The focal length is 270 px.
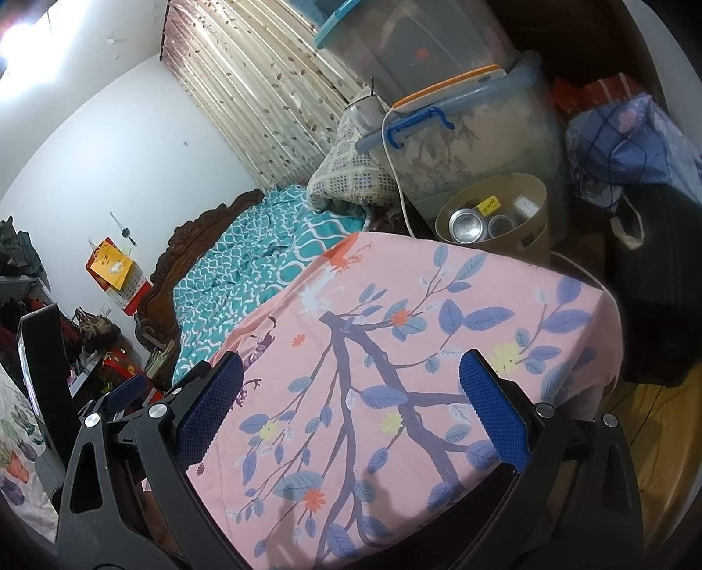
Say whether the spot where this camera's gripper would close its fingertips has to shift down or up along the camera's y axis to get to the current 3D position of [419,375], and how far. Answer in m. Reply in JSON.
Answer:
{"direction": "down", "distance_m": 0.056}

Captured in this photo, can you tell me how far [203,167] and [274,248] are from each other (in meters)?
1.645

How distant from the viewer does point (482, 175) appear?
0.478m

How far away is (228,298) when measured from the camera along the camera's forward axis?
1248mm

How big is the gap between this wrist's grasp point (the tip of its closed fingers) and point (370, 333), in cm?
22.6

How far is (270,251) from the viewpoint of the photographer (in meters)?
1.326

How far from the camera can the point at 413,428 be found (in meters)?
0.209

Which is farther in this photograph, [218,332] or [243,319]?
[218,332]

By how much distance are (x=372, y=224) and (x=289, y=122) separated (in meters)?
1.271

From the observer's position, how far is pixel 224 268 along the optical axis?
1842 mm

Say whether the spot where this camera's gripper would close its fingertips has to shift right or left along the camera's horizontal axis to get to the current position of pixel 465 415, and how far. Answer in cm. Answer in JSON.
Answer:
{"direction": "right", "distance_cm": 9.3}

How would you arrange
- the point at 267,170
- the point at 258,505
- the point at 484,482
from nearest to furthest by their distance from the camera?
the point at 484,482
the point at 258,505
the point at 267,170

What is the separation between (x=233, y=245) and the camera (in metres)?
2.082

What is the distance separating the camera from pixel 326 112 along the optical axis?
1367mm

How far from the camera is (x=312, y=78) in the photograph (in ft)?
3.908

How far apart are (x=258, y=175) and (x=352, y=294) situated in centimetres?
236.6

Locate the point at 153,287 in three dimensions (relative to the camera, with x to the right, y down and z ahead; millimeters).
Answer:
(-1732, 52, 1924)

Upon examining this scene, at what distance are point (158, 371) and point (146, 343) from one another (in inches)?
16.63

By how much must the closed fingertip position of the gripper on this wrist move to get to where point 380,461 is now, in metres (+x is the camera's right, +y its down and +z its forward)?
(0.025, 0.121, 0.071)

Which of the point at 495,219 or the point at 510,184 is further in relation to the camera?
the point at 510,184

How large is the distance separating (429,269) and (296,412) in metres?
0.265

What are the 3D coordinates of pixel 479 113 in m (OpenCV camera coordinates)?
(0.231, -0.302, 0.375)

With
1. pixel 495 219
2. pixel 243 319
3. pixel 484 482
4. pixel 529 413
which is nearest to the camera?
pixel 529 413

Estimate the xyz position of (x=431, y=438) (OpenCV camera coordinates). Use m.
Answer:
(0.067, 0.130, 0.190)

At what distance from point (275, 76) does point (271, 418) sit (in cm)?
185.9

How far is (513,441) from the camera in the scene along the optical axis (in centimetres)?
6.1

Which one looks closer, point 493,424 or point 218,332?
point 493,424
